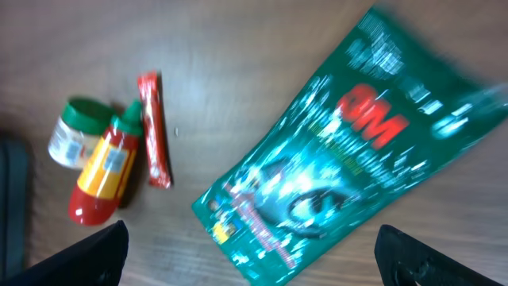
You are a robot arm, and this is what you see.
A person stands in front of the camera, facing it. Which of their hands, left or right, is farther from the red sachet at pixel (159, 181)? left
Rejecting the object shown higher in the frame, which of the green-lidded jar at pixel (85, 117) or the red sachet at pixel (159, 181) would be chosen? the red sachet
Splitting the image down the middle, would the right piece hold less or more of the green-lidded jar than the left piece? less
